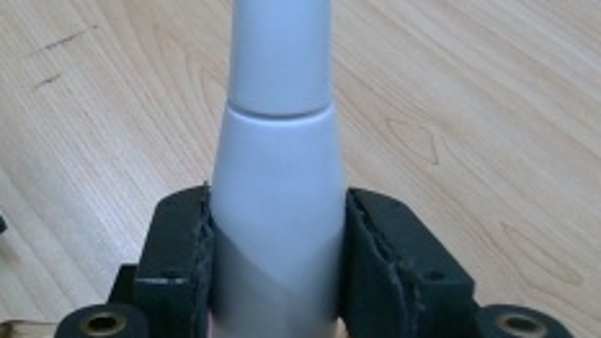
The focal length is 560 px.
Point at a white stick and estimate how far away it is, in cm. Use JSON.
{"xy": [277, 202], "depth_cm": 8.8}
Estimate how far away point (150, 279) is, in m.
0.076
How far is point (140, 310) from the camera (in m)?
0.076
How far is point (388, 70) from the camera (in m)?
0.278
